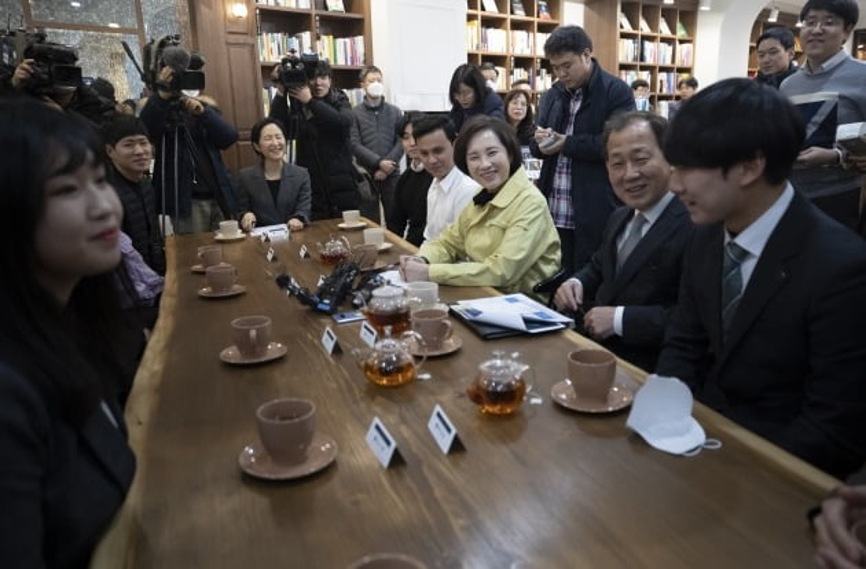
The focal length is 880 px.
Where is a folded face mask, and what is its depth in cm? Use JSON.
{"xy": [665, 417], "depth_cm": 142.8}
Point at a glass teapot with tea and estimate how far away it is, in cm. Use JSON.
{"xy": [389, 360], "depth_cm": 166.1}
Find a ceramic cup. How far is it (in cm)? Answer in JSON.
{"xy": [286, 428], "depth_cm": 133.3}
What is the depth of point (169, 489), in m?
1.344
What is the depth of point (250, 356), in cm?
182.4
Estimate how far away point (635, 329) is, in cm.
214.0
